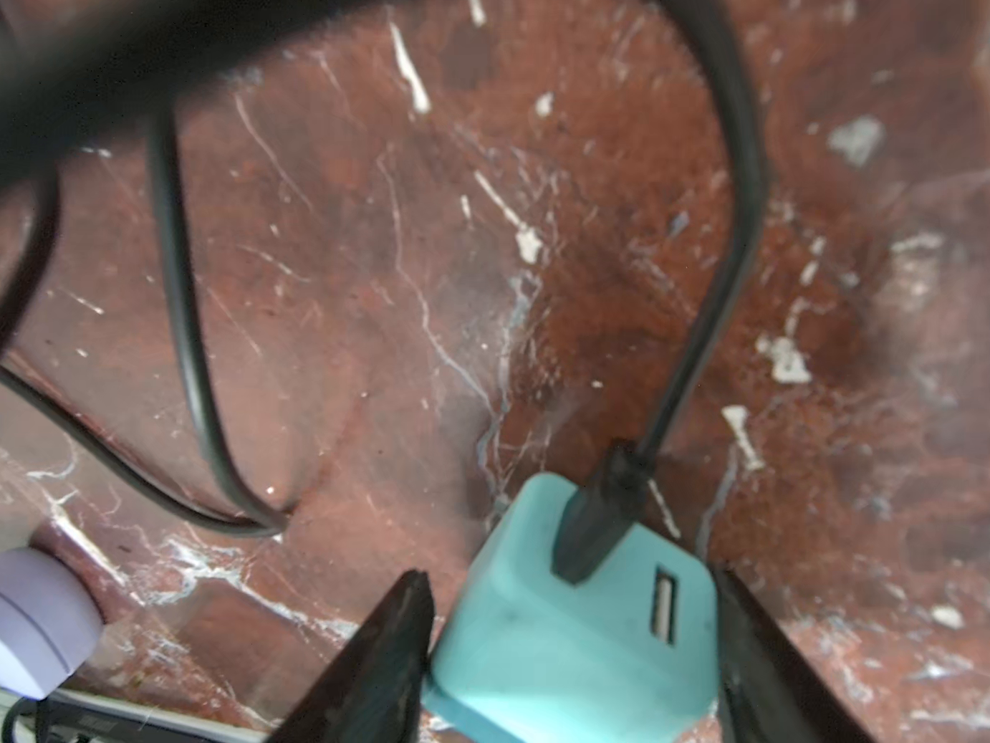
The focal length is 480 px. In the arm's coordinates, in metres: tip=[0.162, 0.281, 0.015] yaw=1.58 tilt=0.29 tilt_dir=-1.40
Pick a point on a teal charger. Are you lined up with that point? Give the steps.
Teal charger: at (562, 650)
Going straight down, the gripper lands at: (567, 592)
Error right in the image ≈ 0.004 m
Error up in the image ≈ 0.012 m (measured in the arm's xy plane; from this camera angle, the point appears below the landing spot)
Image right, in the arm's axes = (cos(yaw), sin(yaw)) = (cos(1.58), sin(1.58)) = (-0.009, 1.000)
Image up, in the arm's axes = (-sin(yaw), cos(yaw)) = (-1.000, -0.009)
Move = error right × image right + error up × image up = 0.004 × (-0.009, 1.000) + 0.012 × (-1.000, -0.009) = (-0.012, 0.004) m
Goal = tip + move = (0.162, 0.281) + (-0.012, 0.004) = (0.150, 0.285) m
Length of the move = √((-0.012)² + 0.004²) = 0.013 m
Lined up (within 0.02 m)? 0.013 < 0.02, so yes
